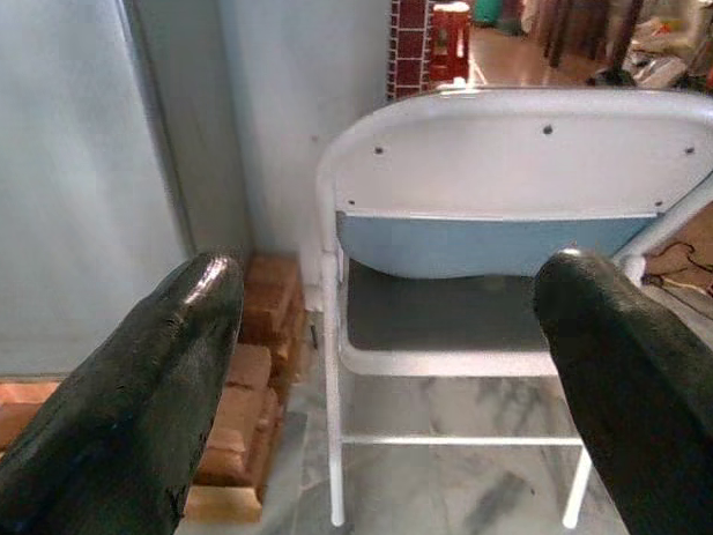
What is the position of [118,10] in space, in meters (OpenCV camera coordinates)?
(-0.252, -0.271, 0.489)

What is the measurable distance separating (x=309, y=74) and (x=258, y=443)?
698 millimetres

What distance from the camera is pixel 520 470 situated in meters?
0.915

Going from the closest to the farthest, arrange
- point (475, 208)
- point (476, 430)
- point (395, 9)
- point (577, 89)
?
point (577, 89)
point (475, 208)
point (395, 9)
point (476, 430)

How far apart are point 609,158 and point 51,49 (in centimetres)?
59.1

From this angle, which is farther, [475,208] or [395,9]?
[395,9]

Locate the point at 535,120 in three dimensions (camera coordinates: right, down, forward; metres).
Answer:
(0.151, -0.124, 0.393)

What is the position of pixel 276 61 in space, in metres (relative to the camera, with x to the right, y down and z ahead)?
(-0.151, -0.390, 0.881)

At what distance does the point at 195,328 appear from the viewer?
76 millimetres

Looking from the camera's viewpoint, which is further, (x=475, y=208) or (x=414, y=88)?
(x=414, y=88)

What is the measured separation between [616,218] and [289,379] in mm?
754

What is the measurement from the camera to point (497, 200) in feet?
1.567

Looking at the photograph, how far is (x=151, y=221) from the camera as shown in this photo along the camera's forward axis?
635 mm

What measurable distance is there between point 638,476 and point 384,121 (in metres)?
0.365

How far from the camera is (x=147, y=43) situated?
0.516 metres

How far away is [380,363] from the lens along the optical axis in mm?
633

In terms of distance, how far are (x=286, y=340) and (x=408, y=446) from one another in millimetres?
337

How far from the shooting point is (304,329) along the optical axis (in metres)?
1.190

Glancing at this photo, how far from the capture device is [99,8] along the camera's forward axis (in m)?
0.487

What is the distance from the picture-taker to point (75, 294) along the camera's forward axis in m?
0.708

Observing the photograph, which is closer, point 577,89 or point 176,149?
point 577,89

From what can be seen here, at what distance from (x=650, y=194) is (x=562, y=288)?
0.467 metres

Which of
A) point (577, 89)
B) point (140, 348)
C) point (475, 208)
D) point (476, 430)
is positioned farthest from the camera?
point (476, 430)
